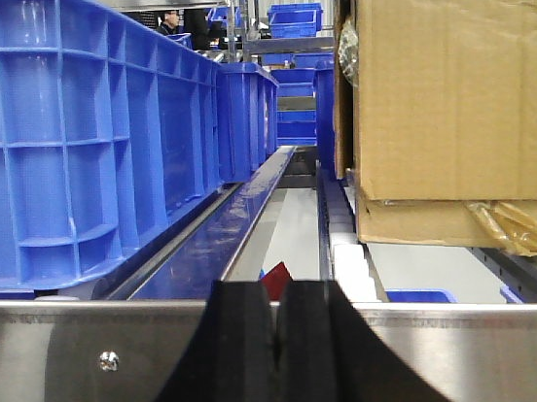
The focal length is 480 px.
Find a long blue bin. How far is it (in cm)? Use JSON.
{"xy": [71, 133], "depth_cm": 27.3}
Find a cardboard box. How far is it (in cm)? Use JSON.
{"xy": [459, 84], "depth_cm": 33.5}
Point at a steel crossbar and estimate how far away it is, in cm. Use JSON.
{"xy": [81, 366], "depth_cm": 17.7}
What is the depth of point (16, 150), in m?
0.264
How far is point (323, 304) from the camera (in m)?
0.103
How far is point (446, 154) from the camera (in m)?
0.343
